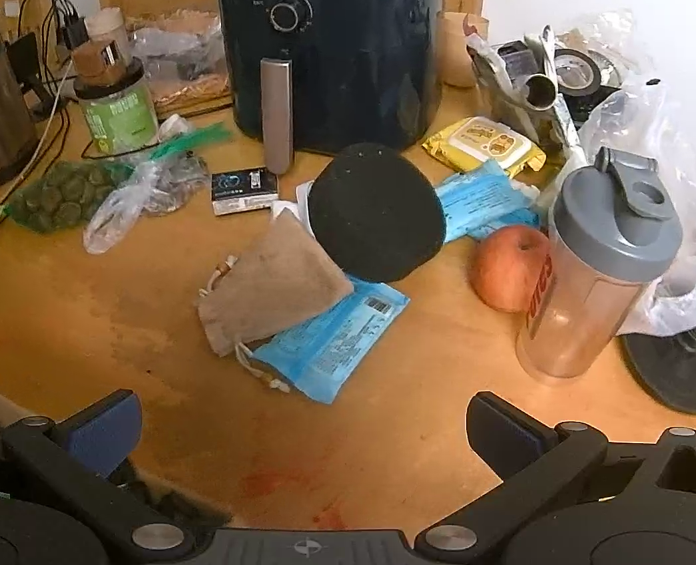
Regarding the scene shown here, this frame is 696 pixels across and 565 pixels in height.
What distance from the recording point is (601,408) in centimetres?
36.9

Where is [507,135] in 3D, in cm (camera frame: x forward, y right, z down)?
(53.4, 18.4, -16.6)

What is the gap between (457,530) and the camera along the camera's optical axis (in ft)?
0.205

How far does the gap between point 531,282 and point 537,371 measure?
0.073m

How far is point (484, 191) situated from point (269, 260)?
22.4cm

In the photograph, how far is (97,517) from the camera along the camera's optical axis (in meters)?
0.059

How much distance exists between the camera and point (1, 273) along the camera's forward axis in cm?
47.1

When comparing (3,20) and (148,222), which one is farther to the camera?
(3,20)

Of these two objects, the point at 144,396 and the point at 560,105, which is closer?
the point at 144,396

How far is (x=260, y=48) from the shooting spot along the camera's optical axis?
0.482 meters

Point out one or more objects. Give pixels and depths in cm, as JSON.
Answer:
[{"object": "blue packet", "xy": [333, 339], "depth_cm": 40.2}, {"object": "shaker bottle", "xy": [599, 272], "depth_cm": 27.8}, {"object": "tan drawstring pouch", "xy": [270, 275], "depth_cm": 42.3}, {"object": "black air fryer", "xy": [326, 39], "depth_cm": 45.5}, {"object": "apple", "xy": [509, 269], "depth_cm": 40.1}]

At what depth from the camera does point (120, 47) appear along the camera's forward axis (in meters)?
0.507

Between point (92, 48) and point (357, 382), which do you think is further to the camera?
point (92, 48)

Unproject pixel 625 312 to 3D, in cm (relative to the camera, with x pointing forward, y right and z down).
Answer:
(30.8, 19.3, 2.1)

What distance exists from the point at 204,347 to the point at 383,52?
0.337m

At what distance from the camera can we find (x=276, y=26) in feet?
1.466

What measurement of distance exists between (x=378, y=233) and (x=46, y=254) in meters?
0.372

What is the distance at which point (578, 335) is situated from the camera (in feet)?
1.092
